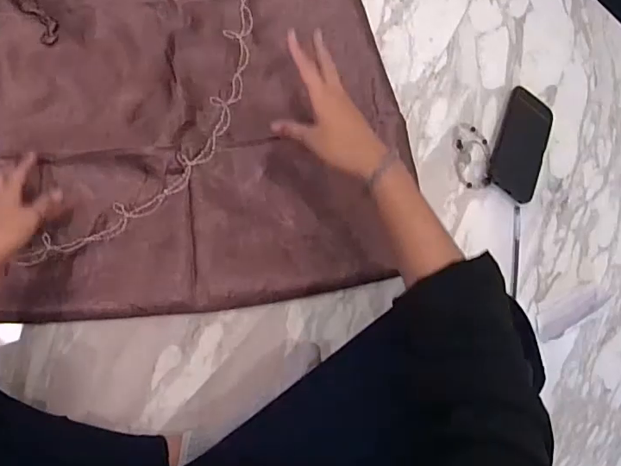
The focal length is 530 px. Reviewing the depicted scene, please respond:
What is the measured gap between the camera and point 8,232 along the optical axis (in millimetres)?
451

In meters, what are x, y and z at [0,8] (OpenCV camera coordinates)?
(-0.414, -0.315, 0.594)

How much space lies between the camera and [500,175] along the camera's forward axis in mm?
716

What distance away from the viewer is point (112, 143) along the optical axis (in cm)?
60.2

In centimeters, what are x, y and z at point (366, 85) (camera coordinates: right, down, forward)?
(8.0, -18.3, 66.8)

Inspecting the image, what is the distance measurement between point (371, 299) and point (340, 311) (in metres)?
0.042

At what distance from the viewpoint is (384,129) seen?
66.9 centimetres

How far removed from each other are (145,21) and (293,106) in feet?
0.747

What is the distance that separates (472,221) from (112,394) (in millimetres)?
502

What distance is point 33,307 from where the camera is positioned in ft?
1.796

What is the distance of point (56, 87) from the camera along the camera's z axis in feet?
1.972

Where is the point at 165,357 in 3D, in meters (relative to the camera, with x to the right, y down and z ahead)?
(-0.160, 0.146, 0.591)

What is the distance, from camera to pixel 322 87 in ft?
1.803

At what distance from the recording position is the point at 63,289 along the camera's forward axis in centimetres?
56.1

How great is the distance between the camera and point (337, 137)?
20.48 inches

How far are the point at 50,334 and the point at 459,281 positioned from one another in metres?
0.454
